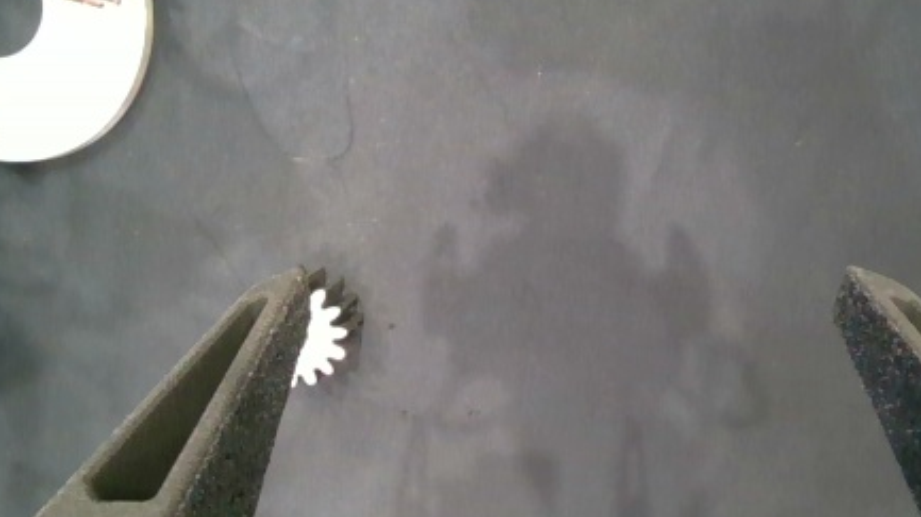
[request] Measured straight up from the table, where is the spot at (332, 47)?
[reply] 0.0 in
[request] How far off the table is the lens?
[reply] 12.5 in
